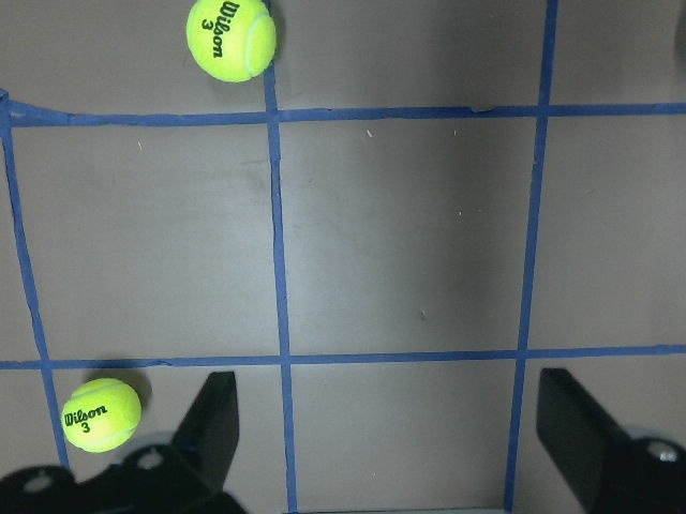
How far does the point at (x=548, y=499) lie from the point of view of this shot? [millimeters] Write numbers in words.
Five hundred sixty millimetres
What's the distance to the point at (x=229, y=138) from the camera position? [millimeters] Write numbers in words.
Four hundred forty-two millimetres
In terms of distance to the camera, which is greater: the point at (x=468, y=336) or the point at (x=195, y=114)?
The point at (x=468, y=336)
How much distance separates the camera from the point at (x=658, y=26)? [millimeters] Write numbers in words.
Four hundred twenty-five millimetres
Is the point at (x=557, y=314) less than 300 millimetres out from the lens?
No
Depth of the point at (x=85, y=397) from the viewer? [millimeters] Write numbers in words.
Four hundred fifty-nine millimetres
